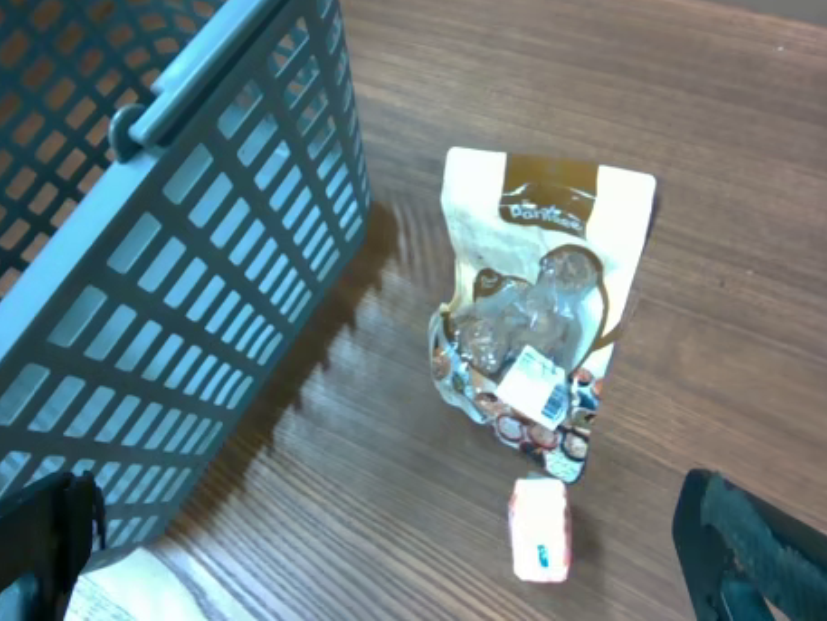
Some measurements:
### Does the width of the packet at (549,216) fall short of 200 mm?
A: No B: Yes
B: Yes

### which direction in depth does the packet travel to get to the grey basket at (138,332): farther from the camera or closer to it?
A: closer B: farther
A: closer

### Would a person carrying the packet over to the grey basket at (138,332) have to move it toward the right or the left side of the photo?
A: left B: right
A: left

